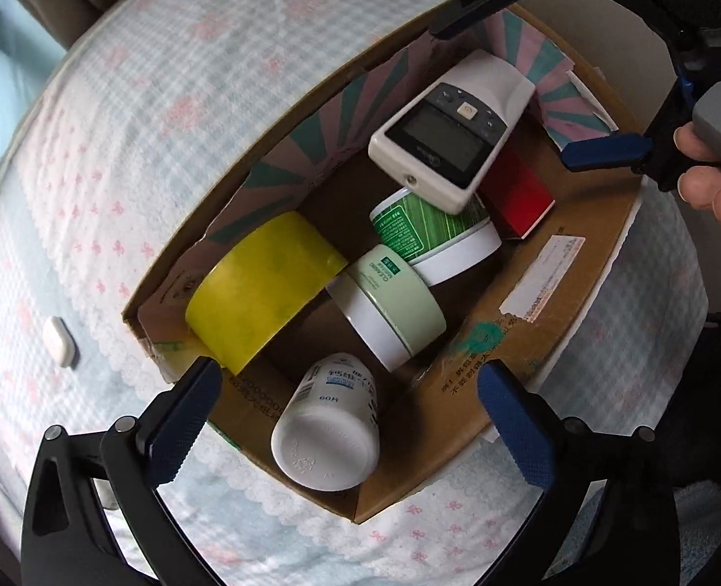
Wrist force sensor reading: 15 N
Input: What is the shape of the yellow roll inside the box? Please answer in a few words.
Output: A hollow cylinder.
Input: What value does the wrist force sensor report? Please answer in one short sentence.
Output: The wrist force sensor reports 15 N.
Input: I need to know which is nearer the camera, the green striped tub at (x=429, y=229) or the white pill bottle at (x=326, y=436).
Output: The white pill bottle.
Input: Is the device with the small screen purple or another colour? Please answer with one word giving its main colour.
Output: White.
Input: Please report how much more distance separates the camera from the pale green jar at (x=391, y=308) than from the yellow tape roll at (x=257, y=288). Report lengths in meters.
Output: Approx. 0.024 meters.
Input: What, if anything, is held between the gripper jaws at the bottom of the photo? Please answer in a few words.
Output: Nothing; the jaws are open.
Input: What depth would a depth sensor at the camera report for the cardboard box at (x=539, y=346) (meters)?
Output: Approx. 0.133 meters.
